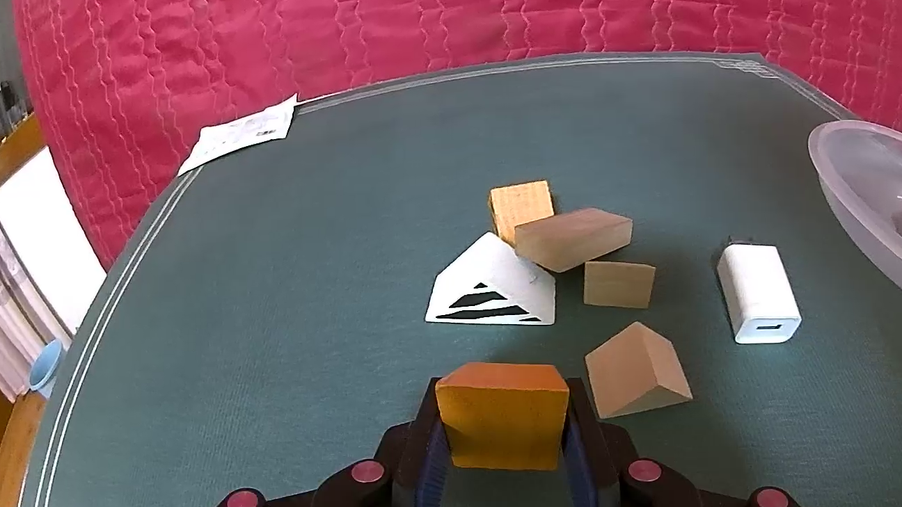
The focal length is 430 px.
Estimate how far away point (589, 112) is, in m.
0.351
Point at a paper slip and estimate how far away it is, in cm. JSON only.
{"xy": [269, 123], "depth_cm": 41.0}
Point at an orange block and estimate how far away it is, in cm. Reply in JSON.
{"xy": [501, 412], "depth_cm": 9.7}
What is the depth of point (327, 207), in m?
0.279
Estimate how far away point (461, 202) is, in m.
0.265
